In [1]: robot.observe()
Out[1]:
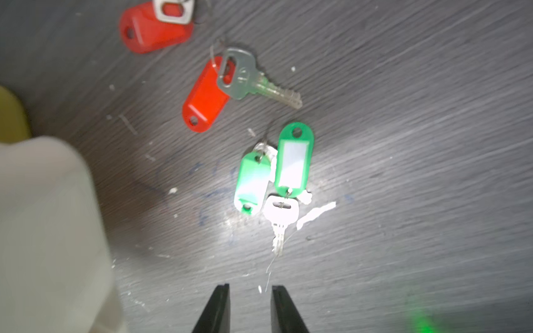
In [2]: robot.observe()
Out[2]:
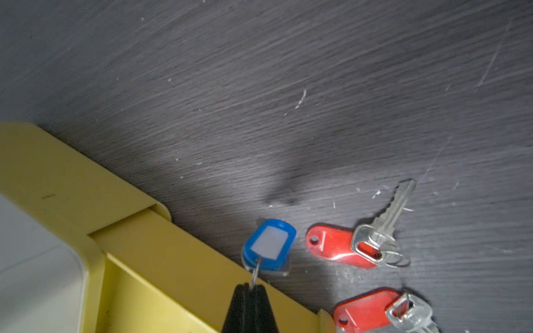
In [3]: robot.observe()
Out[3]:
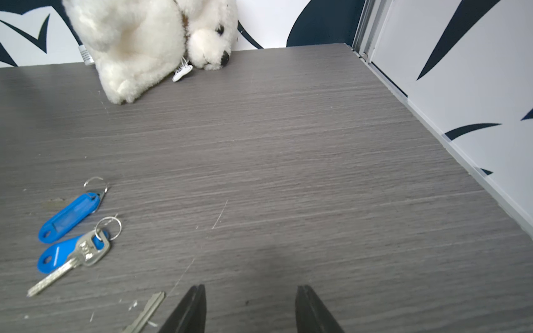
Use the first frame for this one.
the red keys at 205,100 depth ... 13.3 centimetres.
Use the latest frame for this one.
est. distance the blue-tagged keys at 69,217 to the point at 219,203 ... 12.7 centimetres.
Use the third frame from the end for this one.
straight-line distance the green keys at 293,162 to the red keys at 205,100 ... 6.7 centimetres.
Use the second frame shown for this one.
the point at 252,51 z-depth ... 14.1 centimetres.
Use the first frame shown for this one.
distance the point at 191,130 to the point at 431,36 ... 14.0 centimetres.
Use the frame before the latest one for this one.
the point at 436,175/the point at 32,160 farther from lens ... The point at 32,160.
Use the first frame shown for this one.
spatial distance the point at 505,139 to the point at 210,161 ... 17.0 centimetres.
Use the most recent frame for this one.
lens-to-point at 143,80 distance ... 28.5 centimetres.
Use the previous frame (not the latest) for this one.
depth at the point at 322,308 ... 15.6 centimetres.
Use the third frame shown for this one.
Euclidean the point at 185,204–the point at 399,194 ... 19.7 centimetres.
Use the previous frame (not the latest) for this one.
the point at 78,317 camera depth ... 11.7 centimetres.
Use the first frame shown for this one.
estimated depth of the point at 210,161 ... 15.1 centimetres.
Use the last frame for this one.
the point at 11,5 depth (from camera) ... 32.0 centimetres.
